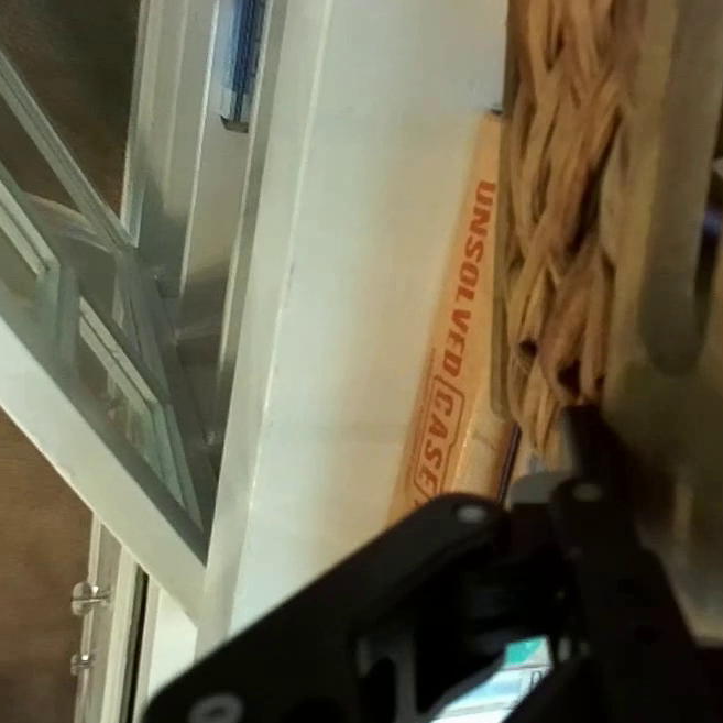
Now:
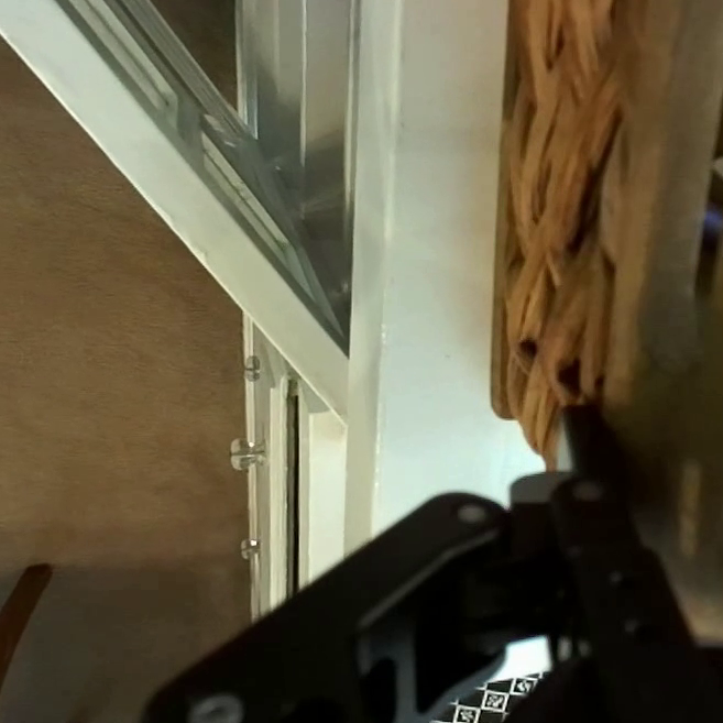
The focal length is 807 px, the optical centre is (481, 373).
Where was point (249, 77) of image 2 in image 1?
[136, 186]
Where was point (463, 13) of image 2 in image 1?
[335, 338]
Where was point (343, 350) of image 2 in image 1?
[200, 556]
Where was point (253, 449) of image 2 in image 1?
[97, 594]
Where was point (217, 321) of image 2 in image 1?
hidden
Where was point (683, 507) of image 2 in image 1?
on the gripper
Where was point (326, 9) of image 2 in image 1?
[221, 155]
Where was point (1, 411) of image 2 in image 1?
out of view
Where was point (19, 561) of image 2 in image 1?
out of view
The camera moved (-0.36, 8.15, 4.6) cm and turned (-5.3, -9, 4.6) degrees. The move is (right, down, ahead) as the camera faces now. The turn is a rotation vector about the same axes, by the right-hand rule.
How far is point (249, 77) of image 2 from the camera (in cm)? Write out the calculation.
Match in image 1: (136, 186)
Lens distortion: small
Without the rotation = (136, 186) rotated by (5.3, 9, -4.6) degrees = (255, 141)
Disparity in y = 141 - 77 = 64 px
Pixels from centre = 141 - 373 = -232 px
Depth = (focal length * move down - pixels from centre * move ahead) / disparity = (807 * 8.15 - (-232) * 4.6) / 64 = (6577.05 - (-1067.2)) / 64 = 7644.25 / 64 = 119.4 cm
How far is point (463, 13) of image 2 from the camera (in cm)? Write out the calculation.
Match in image 1: (335, 338)
Lens distortion: small
Without the rotation = (335, 338) rotated by (5.3, 9, -4.6) degrees = (457, 271)
Disparity in y = 271 - 13 = 258 px
Pixels from centre = 271 - 373 = -102 px
Depth = (focal length * move down - pixels from centre * move ahead) / disparity = (807 * 8.15 - (-102) * 4.6) / 258 = (6577.05 - (-469.2)) / 258 = 7046.25 / 258 = 27.3 cm
